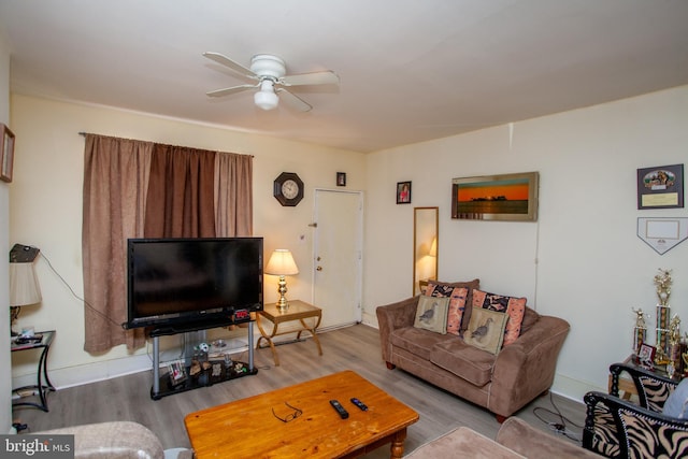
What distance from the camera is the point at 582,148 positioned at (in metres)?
3.03

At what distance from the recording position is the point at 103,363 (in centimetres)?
328

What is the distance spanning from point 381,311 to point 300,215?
5.66 ft

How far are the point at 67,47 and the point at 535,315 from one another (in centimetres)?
405

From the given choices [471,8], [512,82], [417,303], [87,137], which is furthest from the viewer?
[417,303]

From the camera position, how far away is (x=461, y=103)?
116 inches

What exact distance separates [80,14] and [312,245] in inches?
133

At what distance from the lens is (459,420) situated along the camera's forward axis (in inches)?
107

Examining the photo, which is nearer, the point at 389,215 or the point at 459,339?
the point at 459,339

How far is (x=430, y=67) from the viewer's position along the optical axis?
88.8 inches

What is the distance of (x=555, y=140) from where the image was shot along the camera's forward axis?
319 cm

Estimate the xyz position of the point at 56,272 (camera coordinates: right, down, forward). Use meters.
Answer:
(-2.56, 0.38, 3.06)

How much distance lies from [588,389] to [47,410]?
4.46 m

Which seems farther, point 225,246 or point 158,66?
point 225,246

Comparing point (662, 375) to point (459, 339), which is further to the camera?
point (459, 339)

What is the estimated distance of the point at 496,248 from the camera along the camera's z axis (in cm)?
363

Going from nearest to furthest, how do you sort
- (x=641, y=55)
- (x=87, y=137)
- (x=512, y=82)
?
(x=641, y=55) < (x=512, y=82) < (x=87, y=137)

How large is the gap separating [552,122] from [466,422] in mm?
2752

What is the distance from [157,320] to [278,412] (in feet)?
5.32

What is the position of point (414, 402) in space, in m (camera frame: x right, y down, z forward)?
(0.61, 1.49, 2.97)

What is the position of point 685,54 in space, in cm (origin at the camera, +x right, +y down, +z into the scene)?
(202, -104, 203)

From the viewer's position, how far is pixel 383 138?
4230 millimetres

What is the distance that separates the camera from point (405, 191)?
4.64 metres
